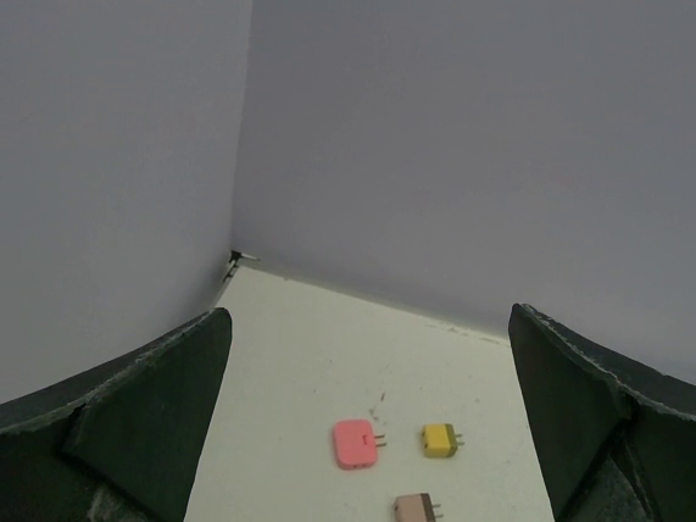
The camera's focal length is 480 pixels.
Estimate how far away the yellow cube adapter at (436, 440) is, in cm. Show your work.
Real size ~ 5.5 cm
Opposite edges: (423, 440), (460, 440)
Apparent size = 460 - 423 = 37 px
Depth = focal length * real size / apparent size = 480 * 5.5 / 37 = 71.4 cm
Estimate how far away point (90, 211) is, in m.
0.45
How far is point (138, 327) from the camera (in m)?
0.62
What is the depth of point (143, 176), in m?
0.53
